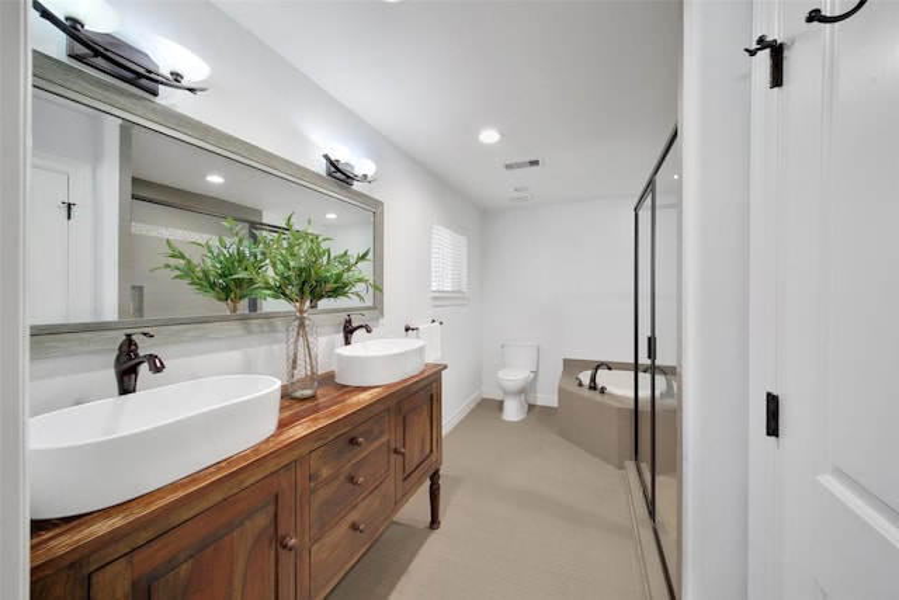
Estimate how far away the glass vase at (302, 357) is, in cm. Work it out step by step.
Edges: (302, 315), (302, 399)
Physical span ≈ 34.8 cm
Span in the image = 399 - 315 = 84 px
Focal length ≈ 350 px
Depth = focal length · physical span / span in the image = 350 · 34.8 / 84 = 145.0 cm
